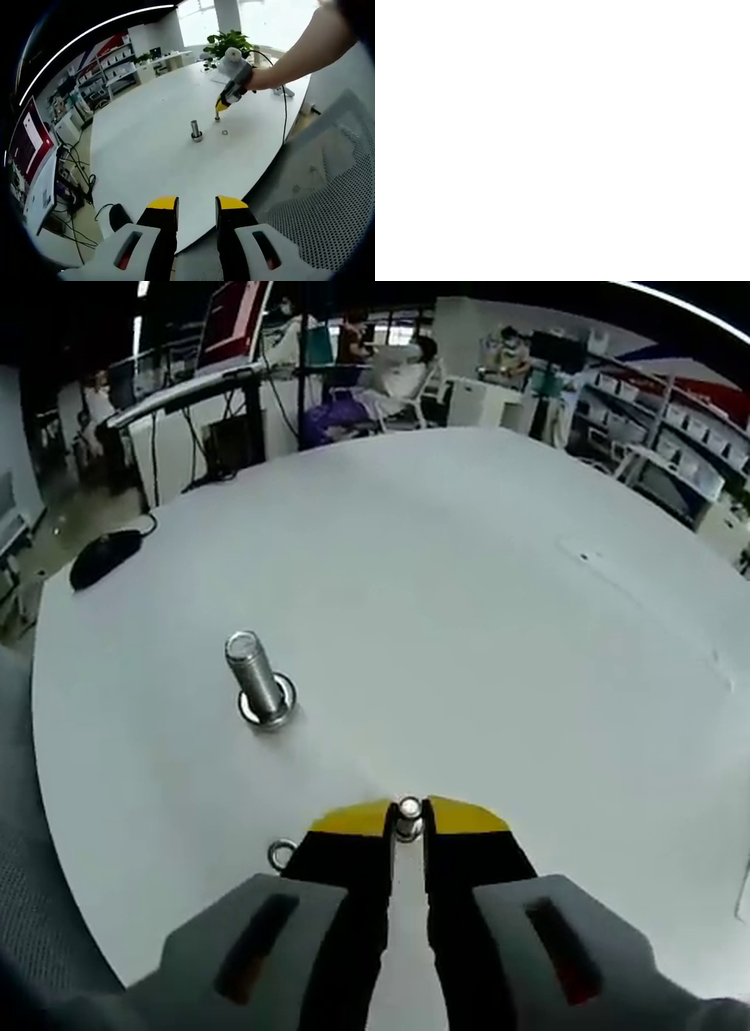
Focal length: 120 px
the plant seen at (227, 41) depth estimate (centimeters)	72
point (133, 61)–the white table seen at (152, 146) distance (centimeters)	361
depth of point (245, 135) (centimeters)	37
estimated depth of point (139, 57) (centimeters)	264
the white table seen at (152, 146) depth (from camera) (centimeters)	40
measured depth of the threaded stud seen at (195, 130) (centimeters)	36
